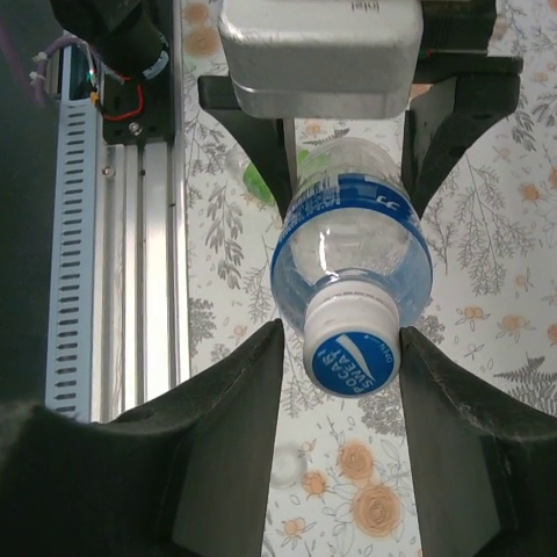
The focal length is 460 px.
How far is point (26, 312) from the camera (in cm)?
42.0
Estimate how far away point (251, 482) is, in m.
0.094
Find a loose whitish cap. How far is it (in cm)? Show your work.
Location: (286, 464)
Endpoints: (289, 442), (289, 487)
Apparent span = 487 - 442 = 45 px
Actual span: about 3.6 cm
Distance from the camera = focal length * actual span / apparent span = 460 * 3.6 / 45 = 36.8 cm
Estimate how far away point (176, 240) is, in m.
0.438
